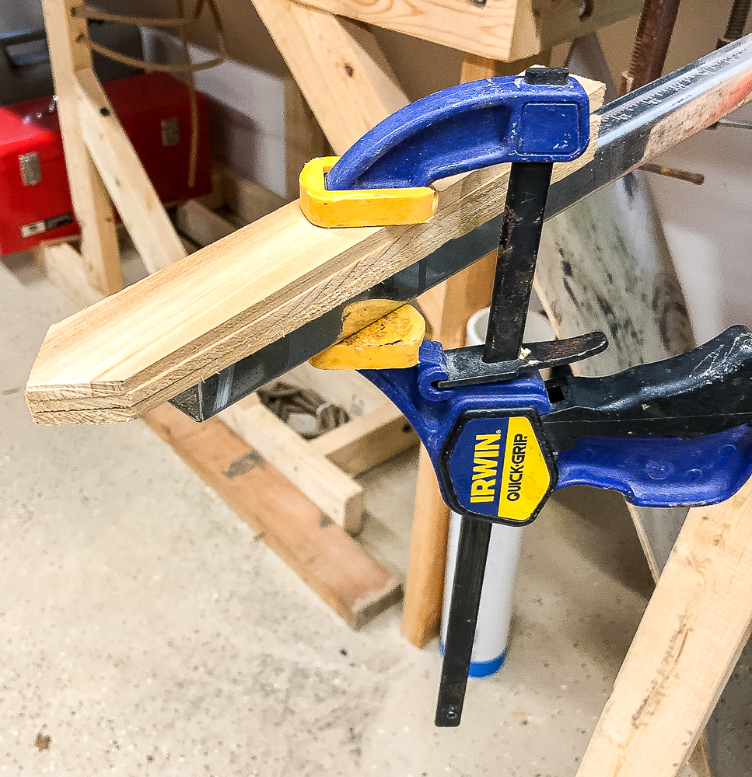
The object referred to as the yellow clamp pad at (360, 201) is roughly 4.9 cm long.
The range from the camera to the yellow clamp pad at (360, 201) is 42.4 cm.
